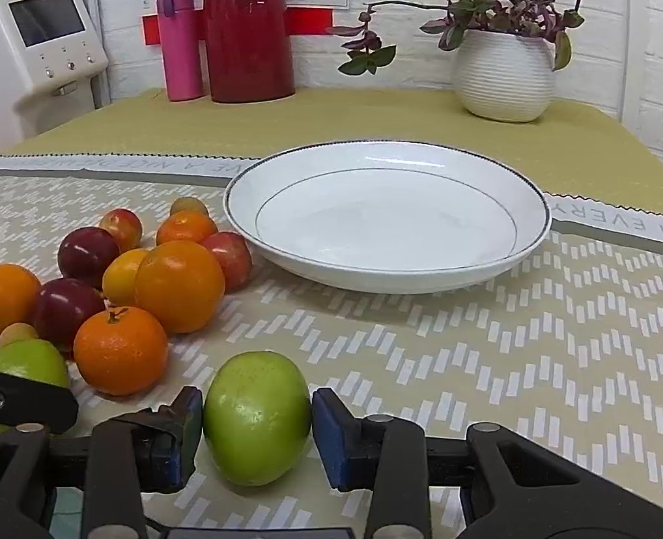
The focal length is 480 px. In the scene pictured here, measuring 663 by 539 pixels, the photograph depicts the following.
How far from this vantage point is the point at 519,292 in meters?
0.256

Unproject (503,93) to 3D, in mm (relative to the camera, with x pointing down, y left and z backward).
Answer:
(-211, -214, -540)

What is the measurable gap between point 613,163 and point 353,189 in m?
0.307

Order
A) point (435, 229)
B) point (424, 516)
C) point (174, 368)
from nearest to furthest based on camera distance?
point (424, 516) < point (174, 368) < point (435, 229)

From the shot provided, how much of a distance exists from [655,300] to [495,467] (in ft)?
0.784

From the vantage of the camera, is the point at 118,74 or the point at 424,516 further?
the point at 118,74

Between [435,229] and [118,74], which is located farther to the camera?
[118,74]

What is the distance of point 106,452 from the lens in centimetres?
7.3

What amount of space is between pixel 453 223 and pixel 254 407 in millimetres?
218

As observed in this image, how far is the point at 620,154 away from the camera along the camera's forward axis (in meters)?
0.478

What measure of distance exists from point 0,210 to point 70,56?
0.527m

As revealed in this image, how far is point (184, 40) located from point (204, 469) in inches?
28.63

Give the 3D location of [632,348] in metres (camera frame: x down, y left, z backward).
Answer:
(0.038, -0.156, -0.212)

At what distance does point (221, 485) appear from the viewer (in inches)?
6.21

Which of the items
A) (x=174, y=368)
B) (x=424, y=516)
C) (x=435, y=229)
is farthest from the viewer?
(x=435, y=229)

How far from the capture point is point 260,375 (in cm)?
13.5

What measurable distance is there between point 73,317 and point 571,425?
0.731ft

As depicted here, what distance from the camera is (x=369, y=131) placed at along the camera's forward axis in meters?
0.523

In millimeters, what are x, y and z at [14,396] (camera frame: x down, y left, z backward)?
(38, 92, -117)

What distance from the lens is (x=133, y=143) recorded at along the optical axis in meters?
0.533

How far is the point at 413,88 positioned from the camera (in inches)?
29.01

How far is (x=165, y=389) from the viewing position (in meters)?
0.198

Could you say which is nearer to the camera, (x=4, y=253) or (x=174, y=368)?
(x=174, y=368)
